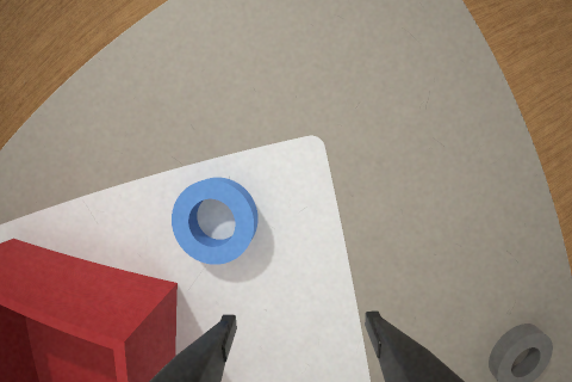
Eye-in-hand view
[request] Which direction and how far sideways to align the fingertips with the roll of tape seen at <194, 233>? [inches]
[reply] The lateral move that lines the hand up with the roll of tape seen at <194, 233> is 2.8 inches left.
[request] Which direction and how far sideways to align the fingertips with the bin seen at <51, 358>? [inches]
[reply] The lateral move that lines the hand up with the bin seen at <51, 358> is 9.9 inches left.
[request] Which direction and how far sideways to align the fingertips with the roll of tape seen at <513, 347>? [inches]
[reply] The lateral move that lines the hand up with the roll of tape seen at <513, 347> is 7.0 inches right.
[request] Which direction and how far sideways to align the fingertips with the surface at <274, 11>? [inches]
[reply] The lateral move that lines the hand up with the surface at <274, 11> is 0.7 inches left.
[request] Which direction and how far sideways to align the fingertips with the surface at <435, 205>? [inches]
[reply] The lateral move that lines the hand up with the surface at <435, 205> is 3.8 inches right.
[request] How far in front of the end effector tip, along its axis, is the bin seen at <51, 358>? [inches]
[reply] Ignoring sideways offset, the bin seen at <51, 358> is ahead of the fingertips along the gripper's axis by 4.1 inches.
